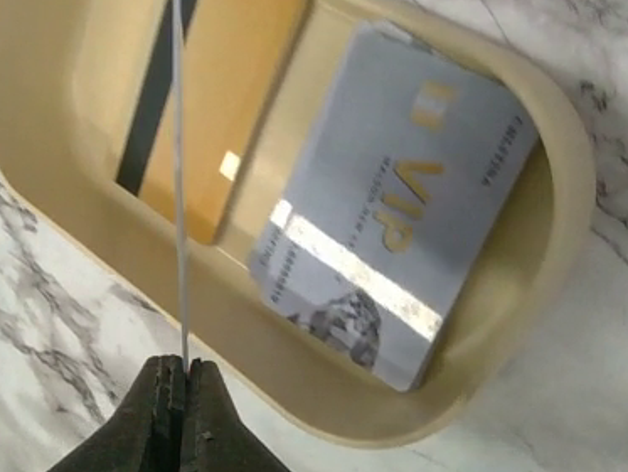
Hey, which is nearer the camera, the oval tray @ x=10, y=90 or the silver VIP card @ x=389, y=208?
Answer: The silver VIP card
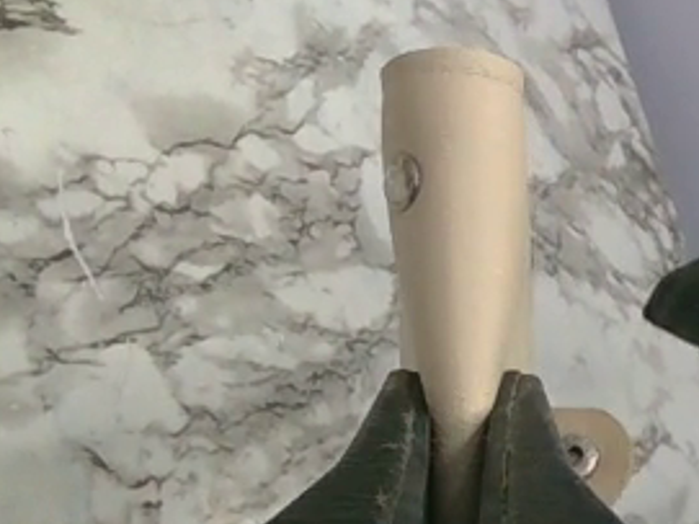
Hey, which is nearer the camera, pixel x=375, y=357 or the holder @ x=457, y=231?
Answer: The holder @ x=457, y=231
